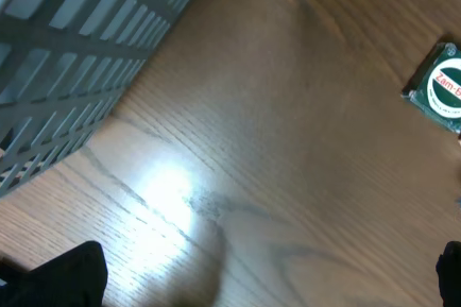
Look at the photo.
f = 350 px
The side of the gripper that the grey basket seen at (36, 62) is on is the left.
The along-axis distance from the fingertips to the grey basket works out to 70 mm.
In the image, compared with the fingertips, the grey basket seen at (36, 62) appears higher.
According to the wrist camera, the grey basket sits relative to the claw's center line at 40 mm up.
